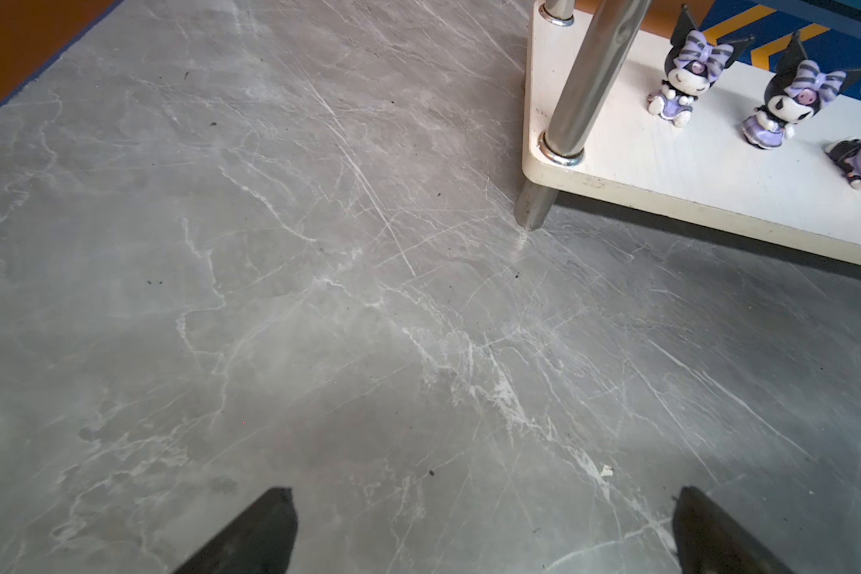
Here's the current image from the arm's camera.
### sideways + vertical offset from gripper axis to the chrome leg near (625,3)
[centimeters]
6.2 centimeters to the right / 11.4 centimeters up

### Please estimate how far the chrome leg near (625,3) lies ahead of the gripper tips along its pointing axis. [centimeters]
14.9 centimeters

